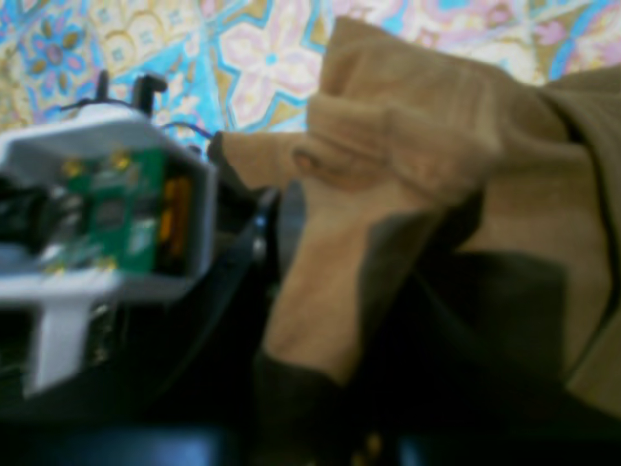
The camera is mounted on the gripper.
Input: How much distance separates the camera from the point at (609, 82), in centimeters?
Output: 15.9
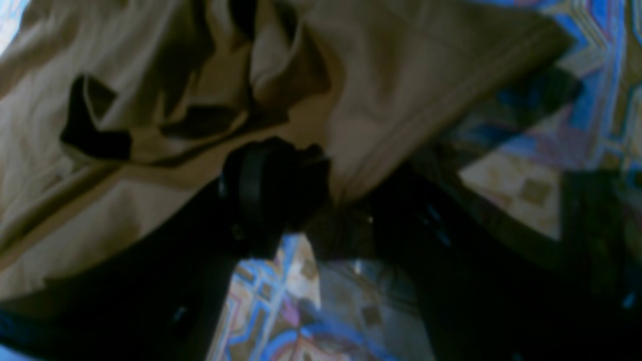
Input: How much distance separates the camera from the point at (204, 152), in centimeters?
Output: 13.2
